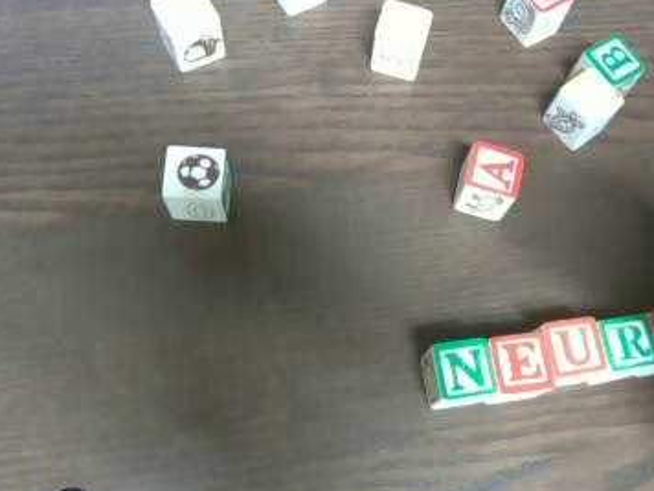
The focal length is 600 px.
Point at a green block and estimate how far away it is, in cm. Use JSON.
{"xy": [629, 346], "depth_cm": 31.0}
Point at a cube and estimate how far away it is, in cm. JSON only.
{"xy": [197, 175], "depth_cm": 30.8}
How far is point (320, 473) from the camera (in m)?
0.302
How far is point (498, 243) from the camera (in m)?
0.352
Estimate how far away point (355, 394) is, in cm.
31.6
